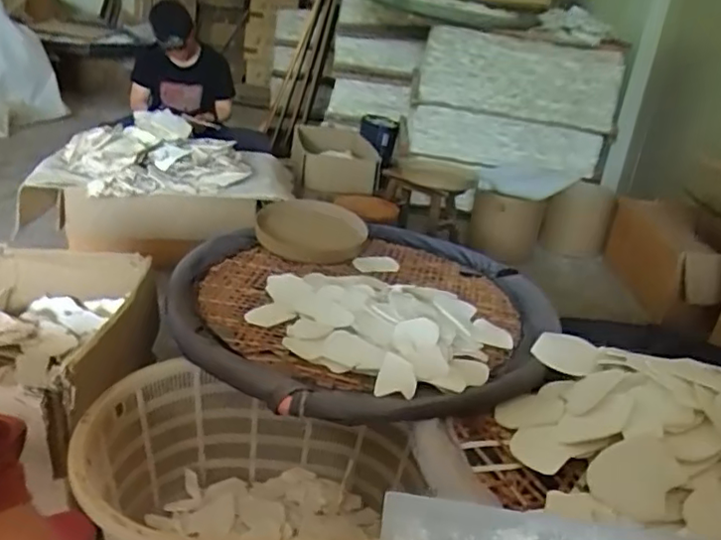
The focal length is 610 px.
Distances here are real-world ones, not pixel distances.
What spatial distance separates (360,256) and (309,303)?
0.434 m

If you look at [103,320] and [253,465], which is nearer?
[253,465]

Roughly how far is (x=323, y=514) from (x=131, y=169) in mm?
1636

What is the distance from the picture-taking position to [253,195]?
235.9 cm

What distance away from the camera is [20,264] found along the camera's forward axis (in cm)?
142.9

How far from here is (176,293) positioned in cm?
138.4

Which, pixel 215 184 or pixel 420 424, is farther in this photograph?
pixel 215 184

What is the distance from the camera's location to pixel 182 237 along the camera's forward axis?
7.012ft

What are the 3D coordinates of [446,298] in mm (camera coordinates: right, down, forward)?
(200, 66, 1416)

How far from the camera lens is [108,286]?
142.1 cm

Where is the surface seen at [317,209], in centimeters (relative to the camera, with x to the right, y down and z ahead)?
(-14.0, -19.5, 197.3)

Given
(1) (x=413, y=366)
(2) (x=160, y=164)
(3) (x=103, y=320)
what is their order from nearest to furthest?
1. (1) (x=413, y=366)
2. (3) (x=103, y=320)
3. (2) (x=160, y=164)

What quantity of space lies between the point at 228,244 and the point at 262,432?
0.630 metres

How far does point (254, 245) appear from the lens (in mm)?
1749

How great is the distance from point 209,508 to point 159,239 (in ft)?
3.908

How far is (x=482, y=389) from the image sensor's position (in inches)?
42.02

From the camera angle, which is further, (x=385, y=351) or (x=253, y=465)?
(x=253, y=465)

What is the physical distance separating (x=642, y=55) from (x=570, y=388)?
5.068 feet

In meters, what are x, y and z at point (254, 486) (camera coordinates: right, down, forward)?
(-0.214, 0.438, 1.226)

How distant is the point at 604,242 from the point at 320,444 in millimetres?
1973

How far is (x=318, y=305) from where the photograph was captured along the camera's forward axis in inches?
52.42

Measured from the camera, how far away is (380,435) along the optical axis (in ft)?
4.030

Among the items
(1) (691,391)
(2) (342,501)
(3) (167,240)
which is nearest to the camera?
(1) (691,391)
